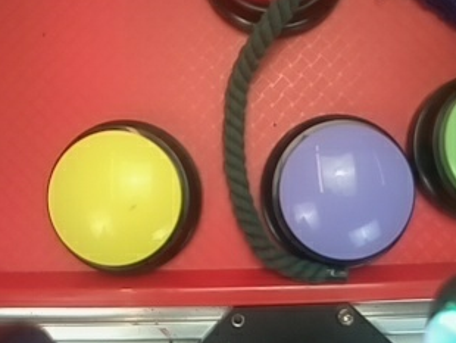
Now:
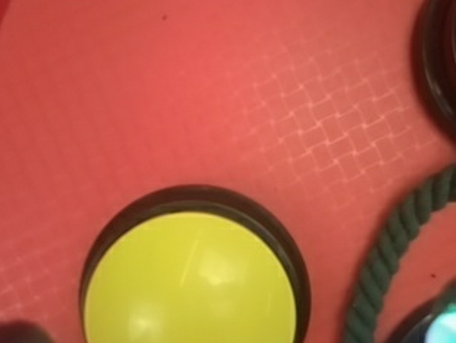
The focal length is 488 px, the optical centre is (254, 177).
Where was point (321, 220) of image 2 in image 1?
[188, 118]
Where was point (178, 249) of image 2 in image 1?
[91, 158]
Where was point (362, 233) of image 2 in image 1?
[217, 116]
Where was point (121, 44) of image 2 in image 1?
[22, 62]
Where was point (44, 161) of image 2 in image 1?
[3, 152]
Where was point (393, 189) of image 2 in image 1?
[226, 81]
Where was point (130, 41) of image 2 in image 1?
[27, 58]
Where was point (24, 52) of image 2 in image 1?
out of view
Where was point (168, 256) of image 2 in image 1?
[87, 165]
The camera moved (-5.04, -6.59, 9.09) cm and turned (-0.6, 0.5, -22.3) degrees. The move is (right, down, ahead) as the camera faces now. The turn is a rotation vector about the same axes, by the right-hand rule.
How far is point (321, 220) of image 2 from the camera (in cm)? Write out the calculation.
In image 1: (188, 118)
Lens distortion: small
Without the rotation = (188, 118) rotated by (0.6, -0.5, 22.3) degrees = (212, 91)
Shift in y = 91 − 220 = -129 px
Pixels from centre = 91 − 177 = -86 px
Depth = (focal length × move down − pixels from centre × move ahead) / shift = (488 × (-6.59) − (-86) × 9.09) / (-129) = (-3215.92 − (-781.74)) / (-129) = -2434.18 / (-129) = 18.9 cm
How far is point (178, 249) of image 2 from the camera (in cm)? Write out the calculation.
In image 1: (91, 158)
Lens distortion: small
Without the rotation = (91, 158) rotated by (0.6, -0.5, 22.3) degrees = (107, 91)
Shift in y = 91 − 249 = -158 px
Pixels from centre = 91 − 177 = -86 px
Depth = (focal length × move down − pixels from centre × move ahead) / shift = (488 × (-6.59) − (-86) × 9.09) / (-158) = (-3215.92 − (-781.74)) / (-158) = -2434.18 / (-158) = 15.4 cm
